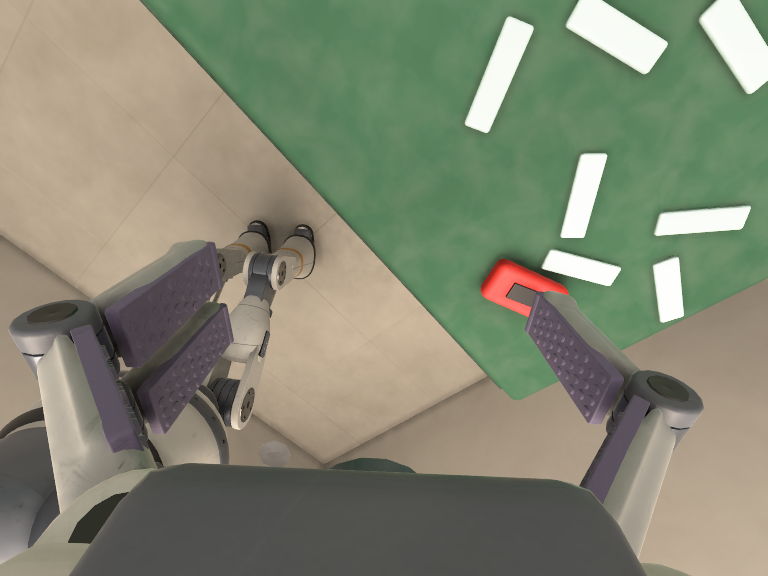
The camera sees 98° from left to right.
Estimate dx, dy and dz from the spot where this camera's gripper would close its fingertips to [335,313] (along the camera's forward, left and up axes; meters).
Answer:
(1.276, 0.203, -0.102)

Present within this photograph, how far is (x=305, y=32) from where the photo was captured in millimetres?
322

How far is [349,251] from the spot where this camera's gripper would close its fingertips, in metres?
1.155

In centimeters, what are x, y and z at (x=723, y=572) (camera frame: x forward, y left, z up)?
(69.3, -70.6, -59.1)

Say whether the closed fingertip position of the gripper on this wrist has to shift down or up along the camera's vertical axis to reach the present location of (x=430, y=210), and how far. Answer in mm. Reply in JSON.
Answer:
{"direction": "up", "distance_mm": 98}

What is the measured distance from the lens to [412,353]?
4.889 ft

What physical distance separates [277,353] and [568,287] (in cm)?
134.8

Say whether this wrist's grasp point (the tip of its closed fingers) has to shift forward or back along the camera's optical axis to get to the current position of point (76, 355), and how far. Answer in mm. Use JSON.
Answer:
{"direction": "back", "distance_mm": 67}

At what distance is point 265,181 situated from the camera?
1.162 metres

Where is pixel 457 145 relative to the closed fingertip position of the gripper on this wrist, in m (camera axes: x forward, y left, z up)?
(0.230, -0.082, 0.160)

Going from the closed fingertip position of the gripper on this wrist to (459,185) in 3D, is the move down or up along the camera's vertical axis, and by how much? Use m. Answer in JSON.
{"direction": "up", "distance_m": 0.123}

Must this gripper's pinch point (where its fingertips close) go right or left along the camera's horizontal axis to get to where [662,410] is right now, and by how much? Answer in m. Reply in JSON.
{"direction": "right", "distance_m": 0.068}

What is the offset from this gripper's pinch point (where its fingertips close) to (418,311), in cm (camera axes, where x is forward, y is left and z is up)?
(125.1, -14.5, -9.2)

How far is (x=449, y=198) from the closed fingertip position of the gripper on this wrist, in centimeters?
29.1

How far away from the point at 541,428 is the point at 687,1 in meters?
1.194

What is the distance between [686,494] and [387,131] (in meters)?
1.093

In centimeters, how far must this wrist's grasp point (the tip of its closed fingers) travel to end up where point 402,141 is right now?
28.5

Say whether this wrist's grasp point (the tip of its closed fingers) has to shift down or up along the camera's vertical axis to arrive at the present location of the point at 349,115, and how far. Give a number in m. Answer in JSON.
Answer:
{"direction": "up", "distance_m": 0.189}

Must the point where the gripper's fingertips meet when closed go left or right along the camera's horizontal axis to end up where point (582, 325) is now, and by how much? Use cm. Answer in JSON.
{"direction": "right", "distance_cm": 6.6}

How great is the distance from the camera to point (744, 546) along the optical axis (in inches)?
27.50
